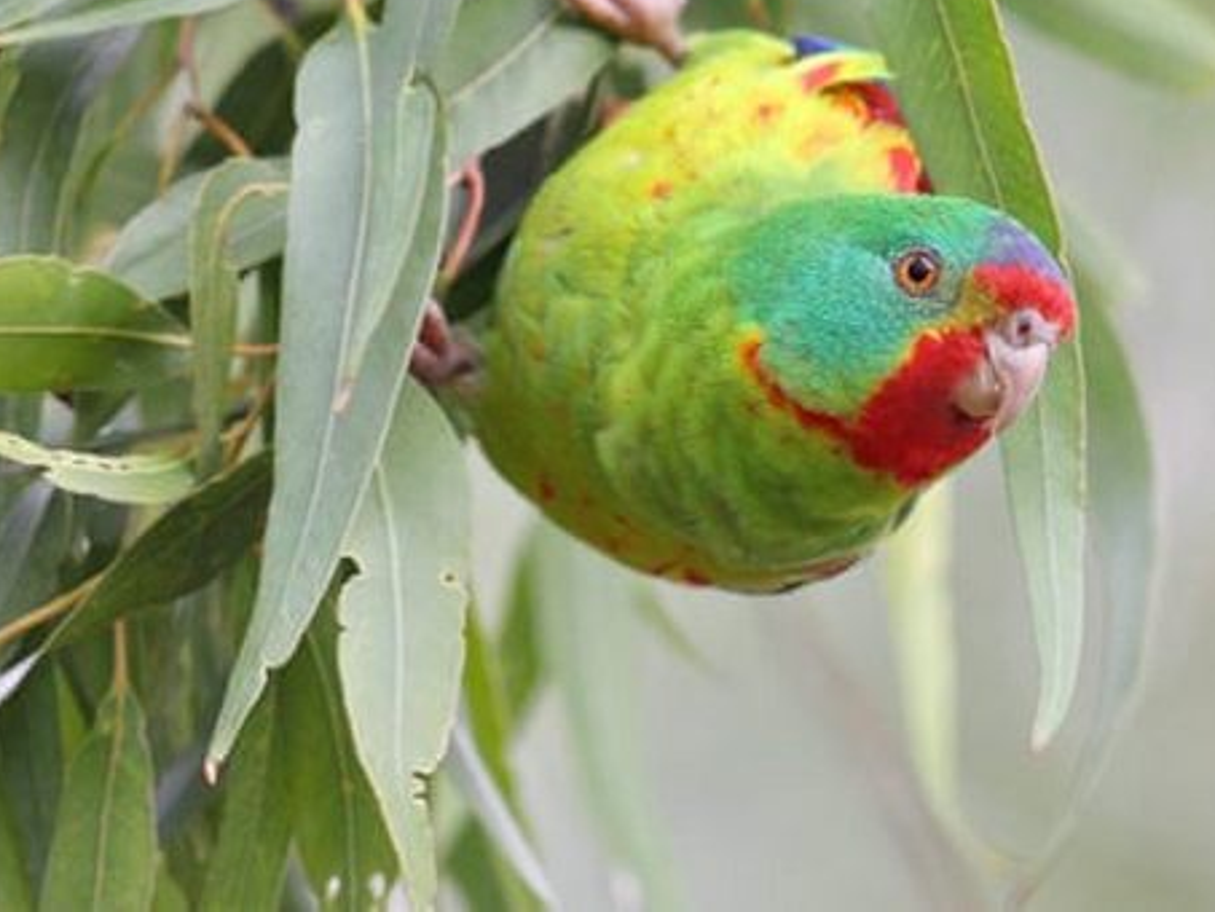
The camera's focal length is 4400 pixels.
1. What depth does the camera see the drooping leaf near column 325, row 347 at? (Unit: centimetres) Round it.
48
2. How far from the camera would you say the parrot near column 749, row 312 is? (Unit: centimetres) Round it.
53
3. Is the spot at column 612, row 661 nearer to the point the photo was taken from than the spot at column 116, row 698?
no
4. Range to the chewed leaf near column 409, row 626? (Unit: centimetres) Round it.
50
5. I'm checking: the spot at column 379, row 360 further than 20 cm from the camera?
yes
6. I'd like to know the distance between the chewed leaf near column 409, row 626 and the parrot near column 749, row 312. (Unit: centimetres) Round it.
6
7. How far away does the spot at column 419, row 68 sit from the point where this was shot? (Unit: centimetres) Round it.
51
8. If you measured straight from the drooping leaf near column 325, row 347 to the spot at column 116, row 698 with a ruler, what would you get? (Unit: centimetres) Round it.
6
